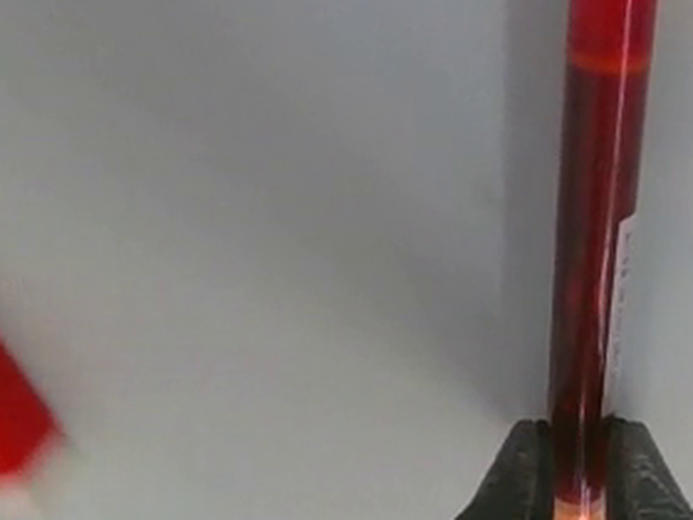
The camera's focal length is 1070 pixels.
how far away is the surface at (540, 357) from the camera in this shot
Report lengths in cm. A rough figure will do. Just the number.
15

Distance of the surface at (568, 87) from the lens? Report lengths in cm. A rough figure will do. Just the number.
12

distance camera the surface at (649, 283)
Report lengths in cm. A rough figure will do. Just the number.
14

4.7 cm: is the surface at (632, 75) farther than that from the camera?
Yep.

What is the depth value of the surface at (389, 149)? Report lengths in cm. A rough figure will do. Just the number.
14

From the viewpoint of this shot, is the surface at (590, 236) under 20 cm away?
Yep.

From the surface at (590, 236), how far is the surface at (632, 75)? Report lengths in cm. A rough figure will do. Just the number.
2

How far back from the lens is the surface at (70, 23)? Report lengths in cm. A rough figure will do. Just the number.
14

